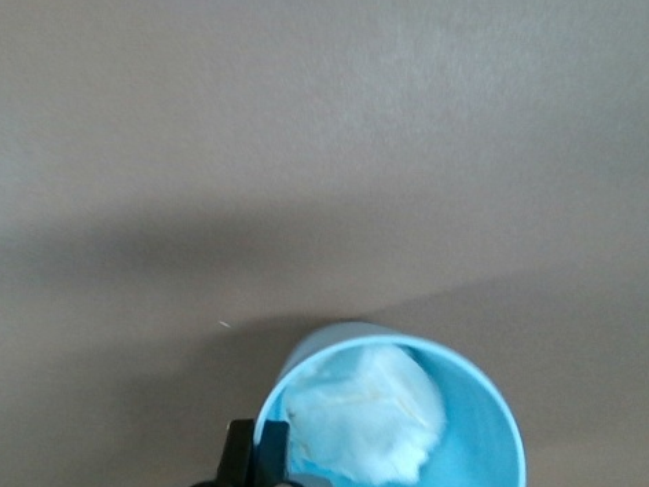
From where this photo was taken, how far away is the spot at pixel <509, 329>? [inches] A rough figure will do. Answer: 9 inches, roughly.
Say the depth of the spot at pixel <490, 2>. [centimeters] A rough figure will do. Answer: 20 centimeters, roughly.
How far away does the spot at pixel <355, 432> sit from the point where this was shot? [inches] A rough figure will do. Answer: Around 7 inches.
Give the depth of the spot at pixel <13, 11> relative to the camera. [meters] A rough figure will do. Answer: 0.20 meters from the camera.
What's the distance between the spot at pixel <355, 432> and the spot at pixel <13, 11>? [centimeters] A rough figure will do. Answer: Close to 20 centimeters.
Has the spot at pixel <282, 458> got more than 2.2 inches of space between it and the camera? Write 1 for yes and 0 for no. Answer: 1
